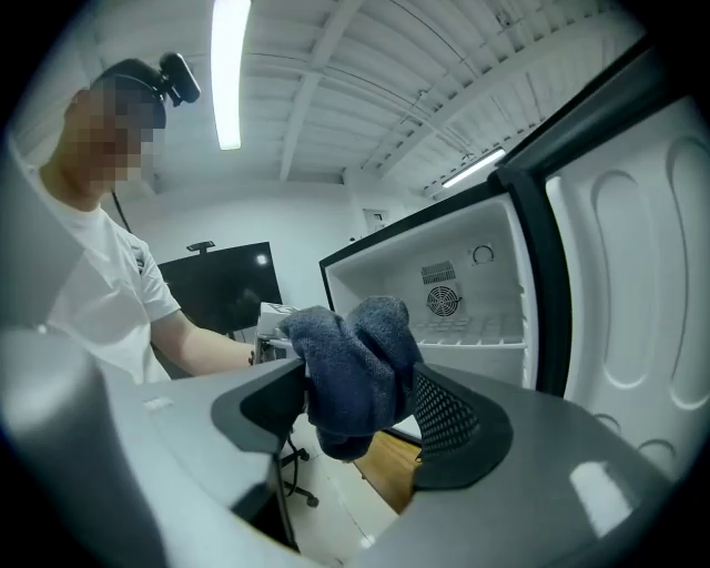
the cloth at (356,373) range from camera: 8cm
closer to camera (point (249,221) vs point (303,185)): point (249,221)
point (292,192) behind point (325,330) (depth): 191cm
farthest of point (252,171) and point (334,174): point (334,174)
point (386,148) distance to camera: 204cm
